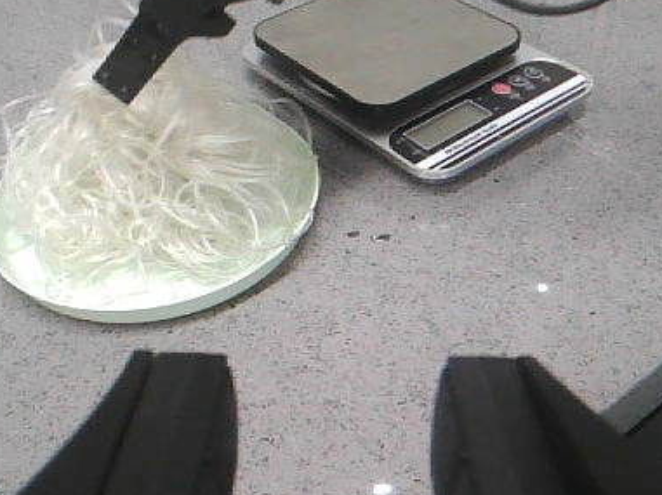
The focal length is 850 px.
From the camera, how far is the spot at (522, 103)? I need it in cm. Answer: Depth: 51.3 cm.
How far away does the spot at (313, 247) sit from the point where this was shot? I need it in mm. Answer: 461 mm.
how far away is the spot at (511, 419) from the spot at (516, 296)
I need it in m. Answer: roughly 0.330 m
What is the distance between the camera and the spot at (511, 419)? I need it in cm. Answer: It's roughly 10.1 cm from the lens.
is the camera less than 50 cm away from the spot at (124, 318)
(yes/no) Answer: Yes.
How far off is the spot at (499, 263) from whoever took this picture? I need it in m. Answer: Close to 0.443 m.
